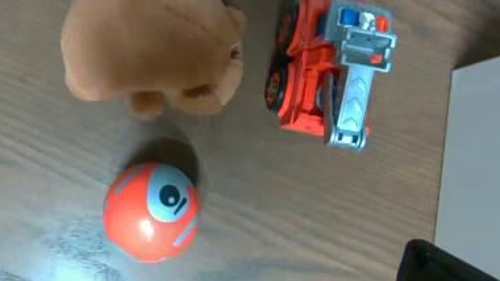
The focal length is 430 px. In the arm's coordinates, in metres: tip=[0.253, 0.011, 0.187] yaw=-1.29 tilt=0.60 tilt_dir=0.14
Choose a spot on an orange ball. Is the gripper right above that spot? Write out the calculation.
Orange ball: at (150, 213)
Where the gripper would land: (162, 206)
Gap right in the picture ≈ -0.007 m
Gap up in the picture ≈ -0.004 m
Picture right, in the arm's axes = (cos(yaw), sin(yaw)) = (cos(-1.29), sin(-1.29)) = (0.277, -0.961)
Picture up, in the arm's axes = (-sin(yaw), cos(yaw)) = (0.961, 0.277)
Move = gap right * picture right + gap up * picture up = -0.007 * (0.277, -0.961) + (-0.004) * (0.961, 0.277) = (-0.006, 0.006) m
New position = tip + move = (0.253, 0.011) + (-0.006, 0.006) = (0.247, 0.017) m
Distance to move = sqrt((-0.006)^2 + 0.006^2) = 0.008 m
Lined up (within 0.02 m)? 0.008 < 0.02, so yes
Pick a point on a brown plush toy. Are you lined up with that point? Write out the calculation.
Brown plush toy: at (153, 30)
Where the gripper would land: (162, 206)
Gap right in the picture ≈ -0.009 m
Gap up in the picture ≈ 0.089 m
Picture right, in the arm's axes = (cos(yaw), sin(yaw)) = (cos(-1.29), sin(-1.29)) = (0.277, -0.961)
Picture up, in the arm's axes = (-sin(yaw), cos(yaw)) = (0.961, 0.277)
Move = gap right * picture right + gap up * picture up = -0.009 * (0.277, -0.961) + 0.089 * (0.961, 0.277) = (0.083, 0.033) m
New position = tip + move = (0.253, 0.011) + (0.083, 0.033) = (0.336, 0.044) m
Distance to move = sqrt(0.083^2 + 0.033^2) = 0.089 m
Lined up (within 0.02 m)? 0.089 >= 0.02, so no
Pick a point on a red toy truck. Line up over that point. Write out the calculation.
Red toy truck: at (334, 43)
Where the gripper would land: (162, 206)
Gap right in the picture ≈ 0.093 m
Gap up in the picture ≈ 0.090 m
Picture right, in the arm's axes = (cos(yaw), sin(yaw)) = (cos(-1.29), sin(-1.29)) = (0.277, -0.961)
Picture up, in the arm's axes = (-sin(yaw), cos(yaw)) = (0.961, 0.277)
Move = gap right * picture right + gap up * picture up = 0.093 * (0.277, -0.961) + 0.090 * (0.961, 0.277) = (0.112, -0.064) m
New position = tip + move = (0.253, 0.011) + (0.112, -0.064) = (0.365, -0.053) m
Distance to move = sqrt(0.112^2 + (-0.064)^2) = 0.129 m
Already lined up (within 0.02 m)? 0.129 >= 0.02, so no
